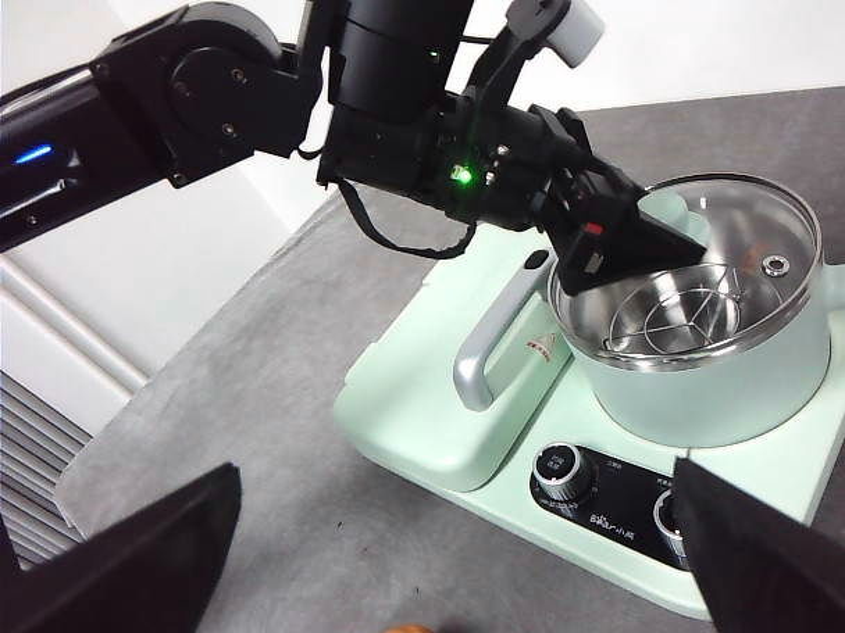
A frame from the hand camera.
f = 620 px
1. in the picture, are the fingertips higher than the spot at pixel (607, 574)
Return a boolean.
true
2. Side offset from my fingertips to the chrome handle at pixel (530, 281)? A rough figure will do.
right by 5 centimetres
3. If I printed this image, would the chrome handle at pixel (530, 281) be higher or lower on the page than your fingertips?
higher
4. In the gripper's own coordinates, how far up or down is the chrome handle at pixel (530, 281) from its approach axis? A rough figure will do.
down by 6 centimetres
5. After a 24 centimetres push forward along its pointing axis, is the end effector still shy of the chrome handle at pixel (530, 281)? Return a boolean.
true
